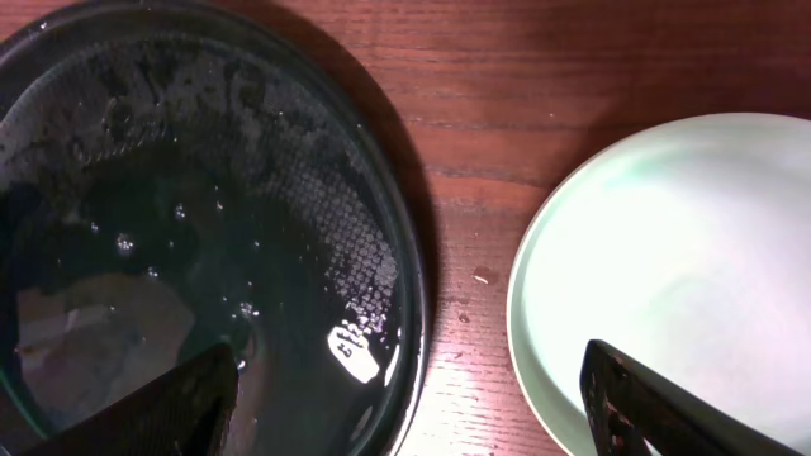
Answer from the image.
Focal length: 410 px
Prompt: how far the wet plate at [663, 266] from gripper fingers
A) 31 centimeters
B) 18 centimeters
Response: B)

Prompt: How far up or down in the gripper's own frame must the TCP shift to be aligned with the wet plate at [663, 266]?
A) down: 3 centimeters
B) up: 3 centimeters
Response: A)

